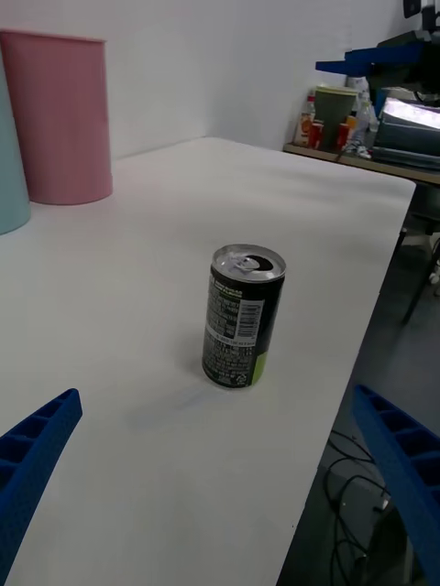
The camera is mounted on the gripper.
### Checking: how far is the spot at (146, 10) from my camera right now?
Approx. 0.726 m

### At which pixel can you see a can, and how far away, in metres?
(242, 316), 0.247 m

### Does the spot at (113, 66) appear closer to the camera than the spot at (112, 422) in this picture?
No

